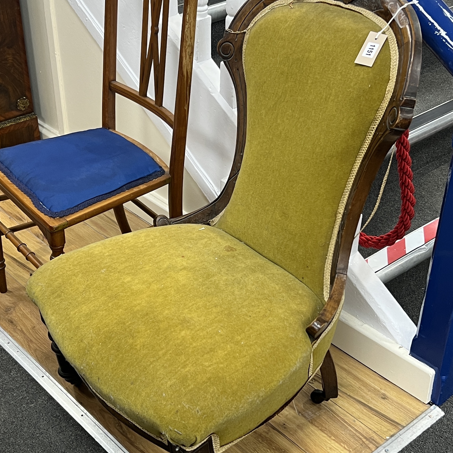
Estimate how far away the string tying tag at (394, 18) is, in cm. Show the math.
Endpoints: (374, 38), (416, 0)
Real span ≈ 10.9 cm
Apparent span = √((416 − 374)² + (38 − 0)²) = 57 px
Focal length ≈ 670 px
Depth = focal length × real span / apparent span = 670 × 10.9 / 57 = 128.1 cm
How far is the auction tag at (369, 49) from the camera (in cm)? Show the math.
Endpoints: (379, 32), (362, 65)
Real span ≈ 7.3 cm
Apparent span = √((379 − 362)² + (65 − 32)²) = 37 px
Depth = focal length × real span / apparent span = 670 × 7.3 / 37 = 132.2 cm
